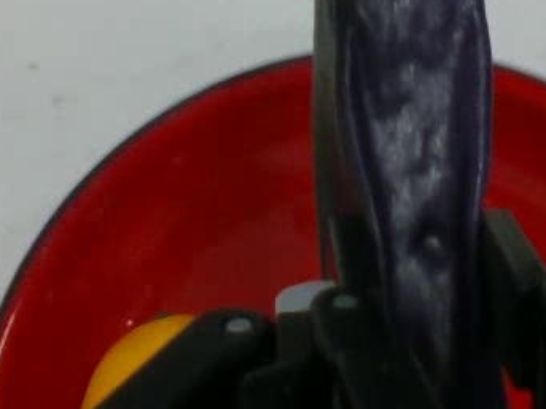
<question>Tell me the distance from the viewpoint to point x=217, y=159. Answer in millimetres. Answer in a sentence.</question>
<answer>It's roughly 309 millimeters from the lens.</answer>
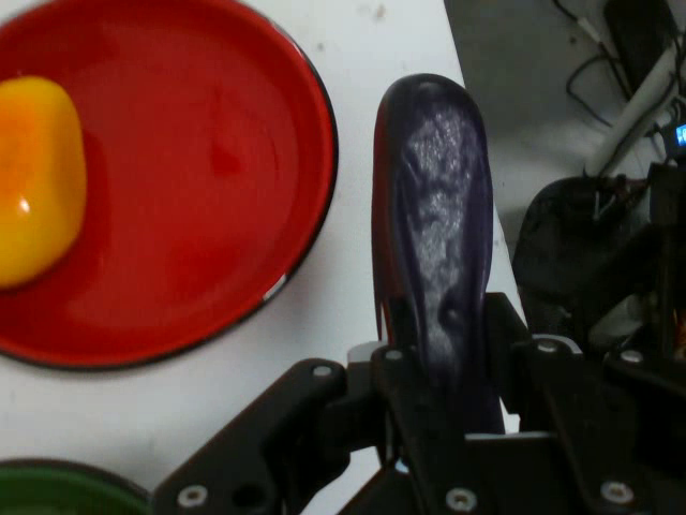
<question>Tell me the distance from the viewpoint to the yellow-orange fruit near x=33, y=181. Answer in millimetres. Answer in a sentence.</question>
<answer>It's roughly 351 millimeters from the lens.</answer>
